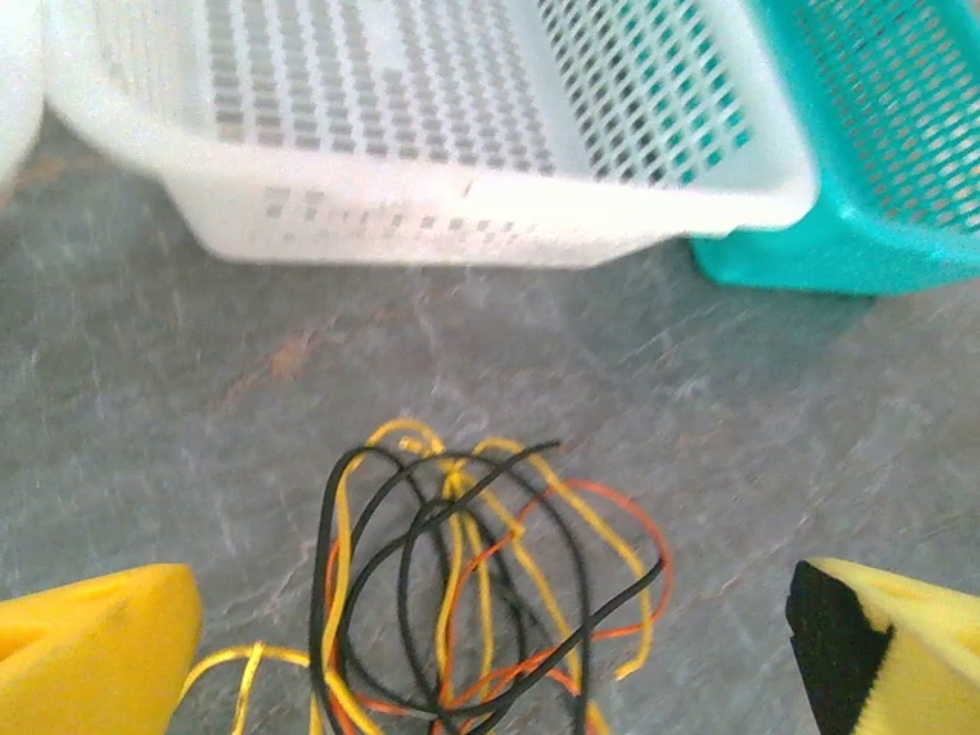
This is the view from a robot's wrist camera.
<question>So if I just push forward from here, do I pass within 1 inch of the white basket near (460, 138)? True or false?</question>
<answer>False.</answer>
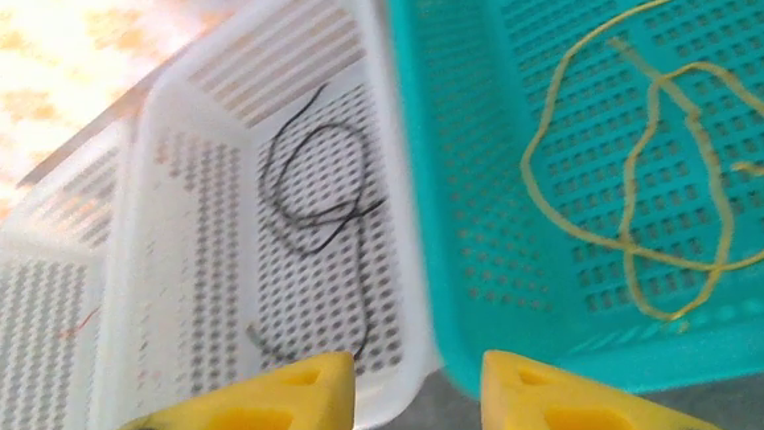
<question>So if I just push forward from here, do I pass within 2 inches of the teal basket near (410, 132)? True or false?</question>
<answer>True.</answer>
